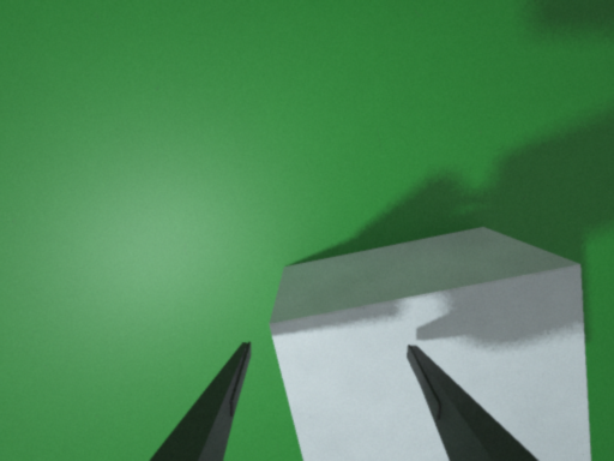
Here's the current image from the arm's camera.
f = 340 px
which is nearer, the point at column 518, row 118 or the box at column 459, row 318
The box at column 459, row 318.
which is nearer, the point at column 155, row 448 or the point at column 361, row 303
The point at column 361, row 303.
which is nearer, the point at column 477, row 324 or the point at column 608, row 46
The point at column 477, row 324.
Distance, the point at column 608, row 46 to the box at column 459, row 318 in metres? Round it.
Roughly 0.20m.
